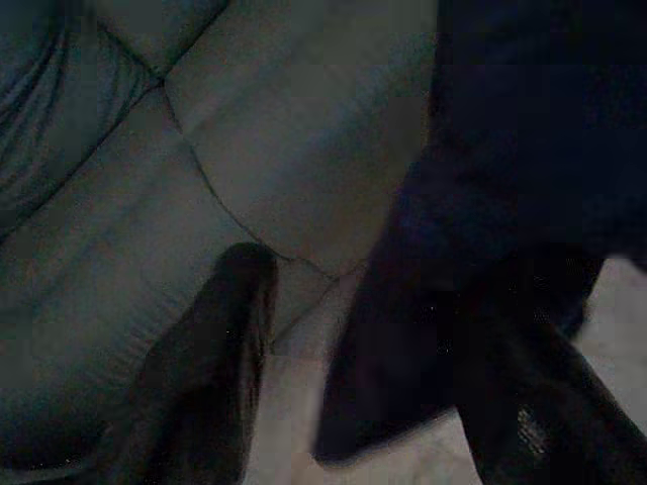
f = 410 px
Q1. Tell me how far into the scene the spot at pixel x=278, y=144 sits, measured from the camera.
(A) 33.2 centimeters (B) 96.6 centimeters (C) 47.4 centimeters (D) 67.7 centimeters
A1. C

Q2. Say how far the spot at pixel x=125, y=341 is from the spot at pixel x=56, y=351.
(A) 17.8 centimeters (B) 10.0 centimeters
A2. B

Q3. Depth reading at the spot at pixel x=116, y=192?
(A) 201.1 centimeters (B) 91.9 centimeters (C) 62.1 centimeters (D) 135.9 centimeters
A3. C

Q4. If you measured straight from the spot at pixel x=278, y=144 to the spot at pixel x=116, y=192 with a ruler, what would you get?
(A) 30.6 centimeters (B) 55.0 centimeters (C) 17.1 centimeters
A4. A

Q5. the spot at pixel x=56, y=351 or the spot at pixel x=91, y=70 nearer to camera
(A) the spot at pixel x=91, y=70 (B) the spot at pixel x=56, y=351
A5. B

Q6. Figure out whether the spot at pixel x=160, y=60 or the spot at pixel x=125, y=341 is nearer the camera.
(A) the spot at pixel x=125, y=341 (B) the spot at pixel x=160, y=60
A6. A

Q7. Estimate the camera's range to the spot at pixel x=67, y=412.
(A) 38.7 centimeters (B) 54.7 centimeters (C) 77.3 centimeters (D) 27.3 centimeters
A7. B

